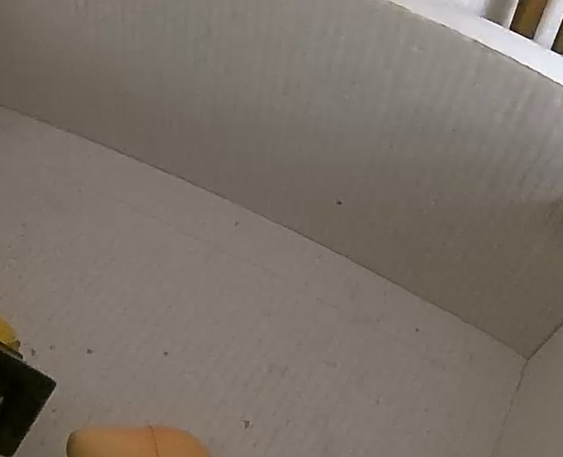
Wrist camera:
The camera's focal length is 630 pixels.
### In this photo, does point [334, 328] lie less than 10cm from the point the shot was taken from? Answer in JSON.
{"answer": false}

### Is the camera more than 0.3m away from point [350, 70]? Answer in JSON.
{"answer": false}

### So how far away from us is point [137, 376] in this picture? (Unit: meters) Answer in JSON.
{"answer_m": 0.211}

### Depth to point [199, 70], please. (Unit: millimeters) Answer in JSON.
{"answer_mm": 225}

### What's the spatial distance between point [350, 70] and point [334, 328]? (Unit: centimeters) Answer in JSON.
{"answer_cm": 9.3}

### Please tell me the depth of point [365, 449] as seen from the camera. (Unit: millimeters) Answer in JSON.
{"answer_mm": 205}

